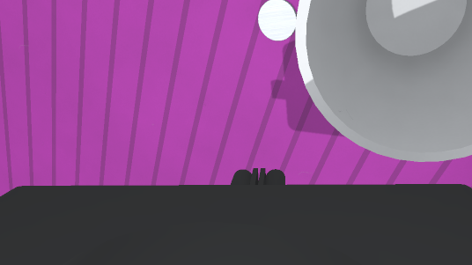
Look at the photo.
[request] Should the gripper go up or down in the onboard camera view so it's aimed squarely at the coin located at column 277, row 19?
A. down
B. up
[reply] B. up
[request] Should the gripper go up or down in the onboard camera view so it's aimed squarely at the cup located at column 442, row 40?
A. up
B. down
[reply] A. up
[request] Should the gripper go up or down in the onboard camera view so it's aimed squarely at pixel column 295, row 8?
A. down
B. up
[reply] B. up
[request] How far laterally do the gripper fingers have to travel to be aligned with the cup located at column 442, row 40?
A. left: 8 centimetres
B. right: 8 centimetres
[reply] B. right: 8 centimetres
[request] Gripper needs to go left or right to reach pixel column 295, row 8?
A. right
B. left
[reply] A. right
[request] Work out how far the cup located at column 442, row 40 is from the camera's viewpoint.
A. 57 centimetres
B. 107 centimetres
C. 31 centimetres
D. 16 centimetres
[reply] D. 16 centimetres
